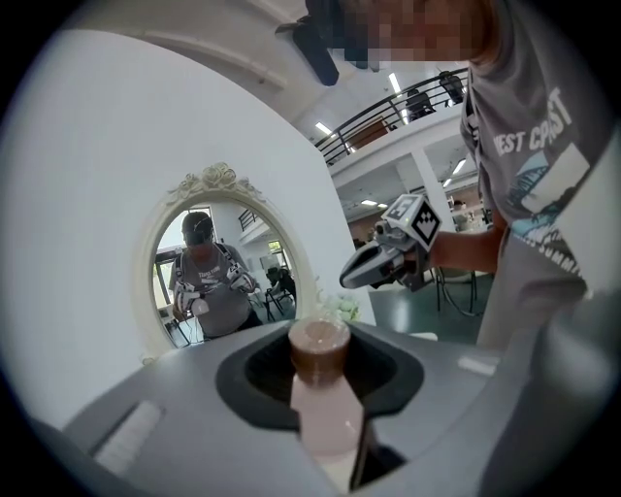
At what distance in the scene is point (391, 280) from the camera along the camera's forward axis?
10.06 inches

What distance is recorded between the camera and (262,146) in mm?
565

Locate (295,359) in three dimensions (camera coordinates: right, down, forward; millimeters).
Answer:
(-11, 69, 77)

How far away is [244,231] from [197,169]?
0.229 metres

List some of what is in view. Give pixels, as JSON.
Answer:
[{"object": "white wall", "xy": [116, 194]}]

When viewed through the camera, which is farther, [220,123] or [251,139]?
[251,139]

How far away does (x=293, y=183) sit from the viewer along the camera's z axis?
2.220 ft

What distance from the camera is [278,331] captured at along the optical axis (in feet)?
0.265

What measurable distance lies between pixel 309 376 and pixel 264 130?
2.984ft

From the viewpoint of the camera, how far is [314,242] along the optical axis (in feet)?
2.238

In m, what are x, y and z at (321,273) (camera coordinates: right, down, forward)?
(0.036, 0.113, 0.654)

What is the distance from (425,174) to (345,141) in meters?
1.882

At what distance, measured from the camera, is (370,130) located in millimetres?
2625

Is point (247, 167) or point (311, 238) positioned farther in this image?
point (311, 238)

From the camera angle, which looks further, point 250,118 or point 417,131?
point 417,131

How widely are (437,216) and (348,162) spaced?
120.79 inches

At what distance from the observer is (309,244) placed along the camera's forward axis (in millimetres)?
636

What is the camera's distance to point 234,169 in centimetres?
42.1
